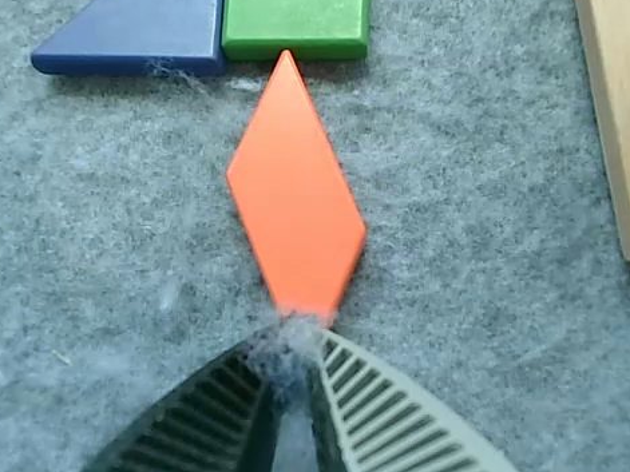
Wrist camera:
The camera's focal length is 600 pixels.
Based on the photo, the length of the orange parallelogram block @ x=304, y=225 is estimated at 1.9 inches.
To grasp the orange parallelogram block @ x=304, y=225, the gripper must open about 1.0 inches.
